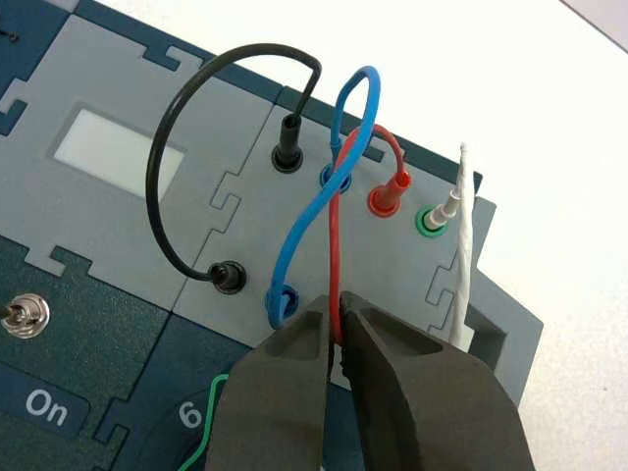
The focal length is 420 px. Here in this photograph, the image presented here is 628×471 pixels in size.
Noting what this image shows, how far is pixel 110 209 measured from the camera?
17.2cm

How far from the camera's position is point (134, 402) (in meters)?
0.16

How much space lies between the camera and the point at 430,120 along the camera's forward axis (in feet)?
0.94

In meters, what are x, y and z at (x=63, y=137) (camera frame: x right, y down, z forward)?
(-0.106, -0.041, 0.175)

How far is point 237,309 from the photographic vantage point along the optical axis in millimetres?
169

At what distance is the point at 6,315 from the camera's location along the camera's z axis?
5.95 inches

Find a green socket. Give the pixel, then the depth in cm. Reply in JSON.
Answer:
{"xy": [430, 221], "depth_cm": 17.5}

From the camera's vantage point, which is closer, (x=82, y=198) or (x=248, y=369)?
(x=248, y=369)

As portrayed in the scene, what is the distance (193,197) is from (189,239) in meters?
0.02

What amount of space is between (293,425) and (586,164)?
1.003 feet

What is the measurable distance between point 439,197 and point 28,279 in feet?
0.57

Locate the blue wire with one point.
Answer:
[318, 203]

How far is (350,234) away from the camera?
0.18 m

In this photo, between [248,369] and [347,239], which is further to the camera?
[347,239]

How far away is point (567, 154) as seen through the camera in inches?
11.44

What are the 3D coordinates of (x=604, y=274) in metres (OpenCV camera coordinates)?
(0.196, 0.026, 0.279)

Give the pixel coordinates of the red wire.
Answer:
(336, 231)

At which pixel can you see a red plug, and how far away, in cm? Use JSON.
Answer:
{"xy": [389, 192], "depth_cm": 16.4}

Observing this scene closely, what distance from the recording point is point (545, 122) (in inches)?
11.55

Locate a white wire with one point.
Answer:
(462, 246)

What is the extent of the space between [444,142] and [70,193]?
0.23 metres

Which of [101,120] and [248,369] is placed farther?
[101,120]
